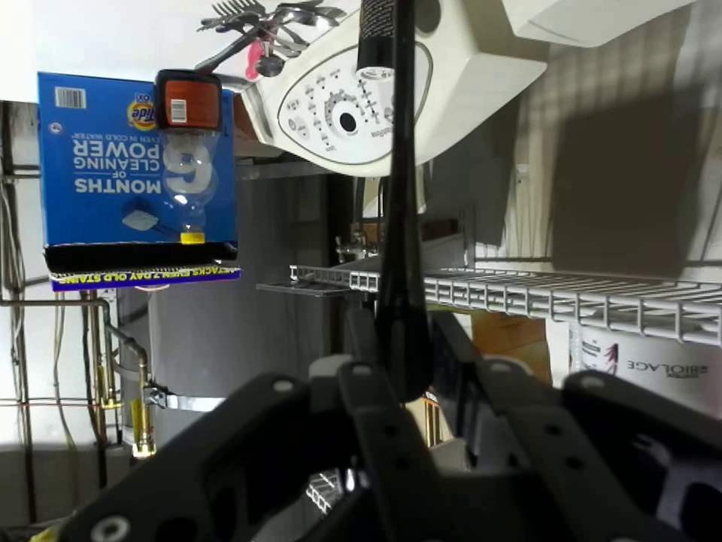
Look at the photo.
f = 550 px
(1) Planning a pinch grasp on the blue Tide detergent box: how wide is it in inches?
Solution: 11.3
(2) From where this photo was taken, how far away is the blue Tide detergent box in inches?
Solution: 33.8
